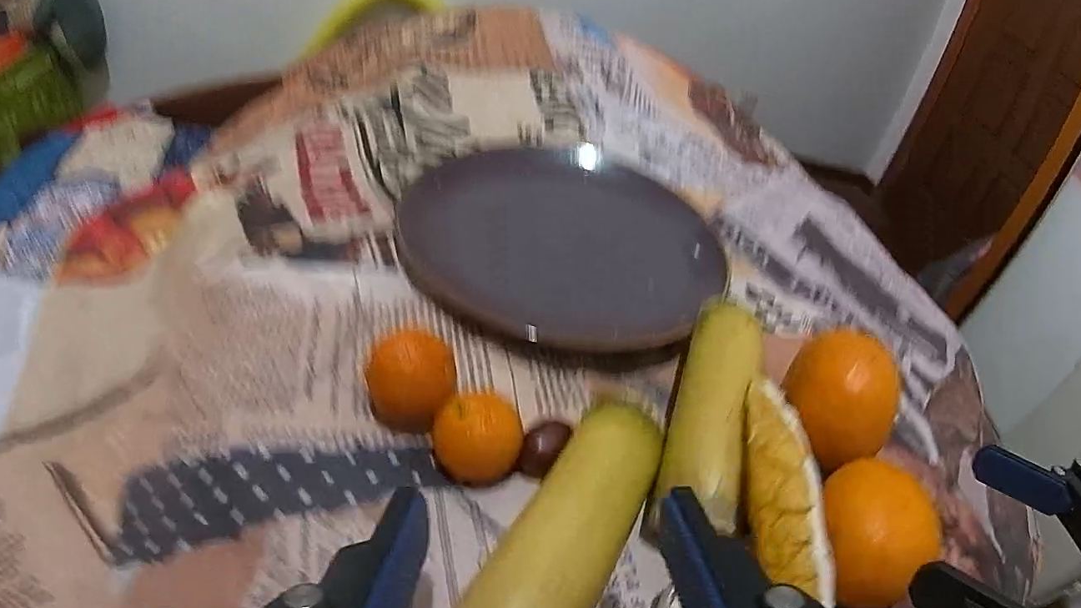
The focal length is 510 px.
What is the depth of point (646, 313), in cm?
26.3
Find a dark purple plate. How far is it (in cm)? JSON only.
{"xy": [562, 248], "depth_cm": 29.0}
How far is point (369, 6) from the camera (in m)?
1.067
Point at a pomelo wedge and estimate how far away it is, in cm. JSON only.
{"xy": [783, 490], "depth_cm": 14.8}
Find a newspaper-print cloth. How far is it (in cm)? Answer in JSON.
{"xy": [212, 374], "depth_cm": 18.5}
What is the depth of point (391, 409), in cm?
18.9
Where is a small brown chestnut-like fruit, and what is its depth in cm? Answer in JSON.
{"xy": [545, 449], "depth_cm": 19.1}
